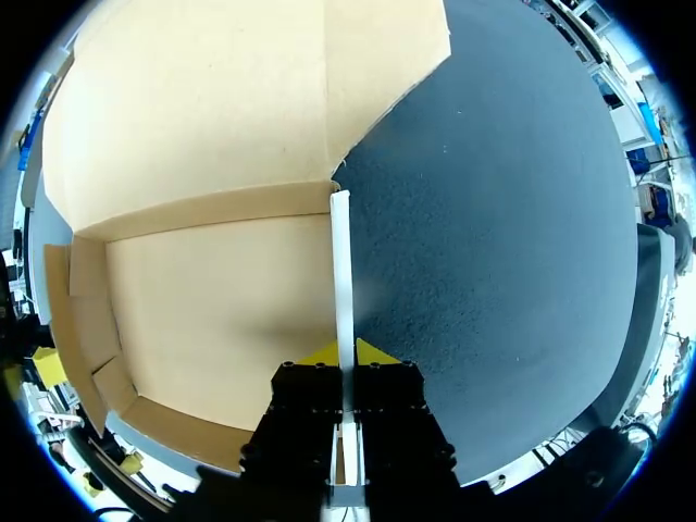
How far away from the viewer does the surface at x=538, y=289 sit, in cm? 11.4 cm
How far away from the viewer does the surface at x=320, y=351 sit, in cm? 8.5 cm
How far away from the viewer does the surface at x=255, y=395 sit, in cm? 11.1 cm
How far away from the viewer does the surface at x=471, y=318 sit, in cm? 11.4 cm
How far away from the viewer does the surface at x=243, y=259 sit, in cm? 10.6 cm
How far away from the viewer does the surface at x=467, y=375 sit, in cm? 11.6 cm
